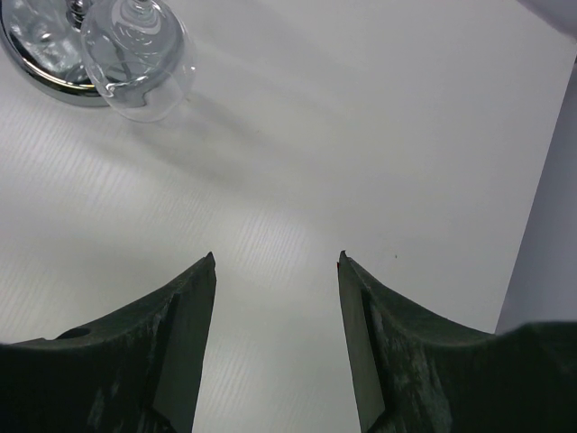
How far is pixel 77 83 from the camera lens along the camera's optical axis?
0.312 metres

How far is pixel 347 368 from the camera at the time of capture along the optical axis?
374 mm

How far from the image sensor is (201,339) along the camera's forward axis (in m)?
0.125

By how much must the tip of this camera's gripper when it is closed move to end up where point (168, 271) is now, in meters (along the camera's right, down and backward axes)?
(-0.110, 0.030, -0.185)

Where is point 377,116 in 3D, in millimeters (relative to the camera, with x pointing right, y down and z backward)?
(100, -118, -410)

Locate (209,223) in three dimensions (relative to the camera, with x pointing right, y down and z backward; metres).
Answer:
(-0.080, 0.005, -0.348)

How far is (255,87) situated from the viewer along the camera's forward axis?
1.224 ft

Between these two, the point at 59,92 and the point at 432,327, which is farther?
the point at 59,92

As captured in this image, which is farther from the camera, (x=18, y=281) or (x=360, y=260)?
(x=360, y=260)

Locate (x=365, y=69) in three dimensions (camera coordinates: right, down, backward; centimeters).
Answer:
(8.7, -17.3, -41.1)

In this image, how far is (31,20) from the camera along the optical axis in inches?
12.00

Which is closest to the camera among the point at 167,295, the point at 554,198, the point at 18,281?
the point at 167,295

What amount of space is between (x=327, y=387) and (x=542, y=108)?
0.465 m

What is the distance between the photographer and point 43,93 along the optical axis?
0.318 metres

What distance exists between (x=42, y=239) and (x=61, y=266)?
0.029 metres

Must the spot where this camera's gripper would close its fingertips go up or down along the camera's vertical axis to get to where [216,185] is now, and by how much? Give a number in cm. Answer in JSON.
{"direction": "up", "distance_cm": 5.3}

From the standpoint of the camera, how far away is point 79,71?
0.312 meters

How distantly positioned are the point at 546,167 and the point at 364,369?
52.0 cm

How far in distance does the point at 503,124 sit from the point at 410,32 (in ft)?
0.563

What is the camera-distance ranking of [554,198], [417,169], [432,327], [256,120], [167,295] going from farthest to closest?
1. [554,198]
2. [417,169]
3. [256,120]
4. [167,295]
5. [432,327]

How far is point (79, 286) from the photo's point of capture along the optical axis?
0.313 metres

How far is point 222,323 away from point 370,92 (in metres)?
0.303

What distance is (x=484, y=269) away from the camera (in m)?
0.432

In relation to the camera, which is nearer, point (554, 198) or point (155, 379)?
point (155, 379)

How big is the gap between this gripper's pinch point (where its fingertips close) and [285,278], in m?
0.219

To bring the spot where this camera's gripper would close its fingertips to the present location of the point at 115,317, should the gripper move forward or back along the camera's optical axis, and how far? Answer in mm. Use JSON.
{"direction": "back", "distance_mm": 62}

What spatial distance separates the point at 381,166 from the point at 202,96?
0.689 ft
